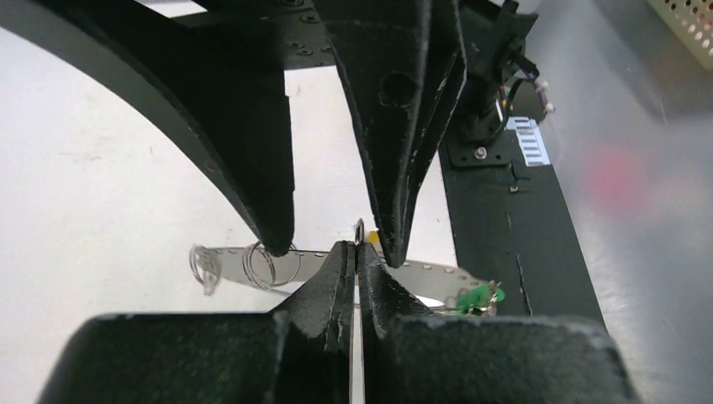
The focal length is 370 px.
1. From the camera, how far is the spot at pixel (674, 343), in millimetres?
328 mm
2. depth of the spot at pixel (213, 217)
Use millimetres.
399 mm
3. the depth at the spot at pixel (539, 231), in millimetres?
382 mm
